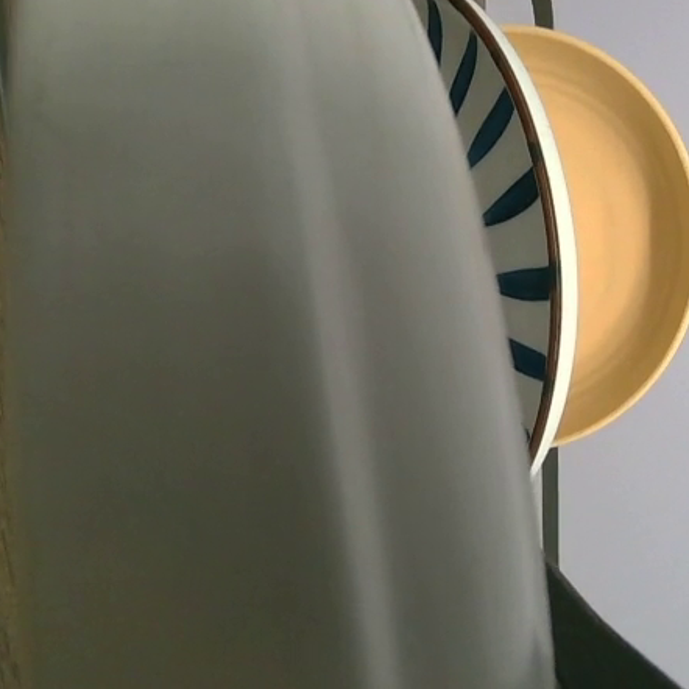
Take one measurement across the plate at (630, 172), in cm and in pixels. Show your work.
Physical size ≈ 14.5 cm
Opposite edges: (594, 47), (638, 398)
Size in pixels = √((638 - 594)² + (398 - 47)²) = 354 px
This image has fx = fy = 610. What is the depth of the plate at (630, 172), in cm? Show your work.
Distance from the camera = focal length · physical size / size in pixels = 610 · 14.5 / 354 = 25.0 cm
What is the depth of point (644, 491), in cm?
51.0
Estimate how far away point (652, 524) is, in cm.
51.1
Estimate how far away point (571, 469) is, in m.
0.545
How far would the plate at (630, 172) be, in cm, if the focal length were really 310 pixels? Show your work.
Distance from the camera = focal length · physical size / size in pixels = 310 · 14.5 / 354 = 12.7 cm
